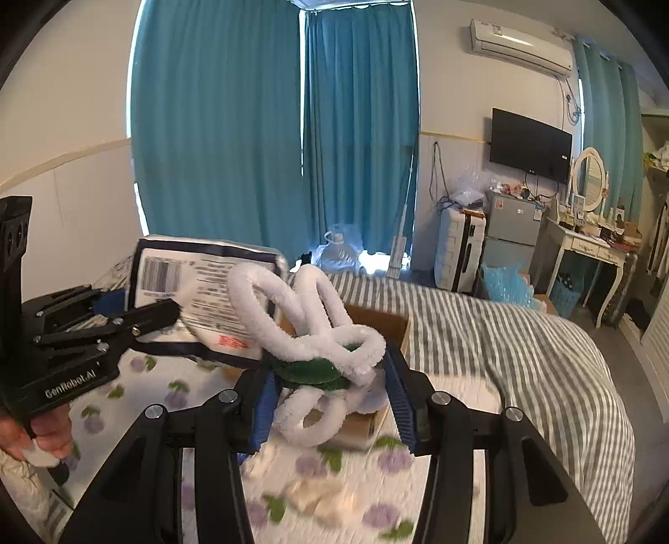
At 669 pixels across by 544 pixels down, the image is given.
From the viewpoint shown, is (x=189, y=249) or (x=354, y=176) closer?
(x=189, y=249)

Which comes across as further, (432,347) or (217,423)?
(432,347)

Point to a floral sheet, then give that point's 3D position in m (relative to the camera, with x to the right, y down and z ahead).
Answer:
(176, 393), at (-0.288, 0.207, 0.375)

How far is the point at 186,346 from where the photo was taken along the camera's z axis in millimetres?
150

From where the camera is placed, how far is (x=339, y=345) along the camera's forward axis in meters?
0.105

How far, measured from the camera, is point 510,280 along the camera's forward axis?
1229 millimetres

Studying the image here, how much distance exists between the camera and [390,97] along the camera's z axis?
163.1cm

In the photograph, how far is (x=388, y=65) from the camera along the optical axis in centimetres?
148.7

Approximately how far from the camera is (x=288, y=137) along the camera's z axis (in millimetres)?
1701

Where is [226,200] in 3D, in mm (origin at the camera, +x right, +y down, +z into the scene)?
(-588, -441, 1284)

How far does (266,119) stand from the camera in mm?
1403

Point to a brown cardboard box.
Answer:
(376, 322)

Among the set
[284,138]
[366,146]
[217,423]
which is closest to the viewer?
[217,423]

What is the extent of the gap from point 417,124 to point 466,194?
28.63 inches

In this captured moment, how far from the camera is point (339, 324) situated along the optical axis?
0.116 meters

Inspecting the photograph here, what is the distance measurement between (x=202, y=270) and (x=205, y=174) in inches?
47.70

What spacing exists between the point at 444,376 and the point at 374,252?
1.923 meters

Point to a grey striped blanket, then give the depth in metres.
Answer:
[502, 335], 0.455 metres

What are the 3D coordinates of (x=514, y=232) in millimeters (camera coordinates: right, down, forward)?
(1182, -315, 1368)

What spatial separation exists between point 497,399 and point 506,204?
1461 millimetres
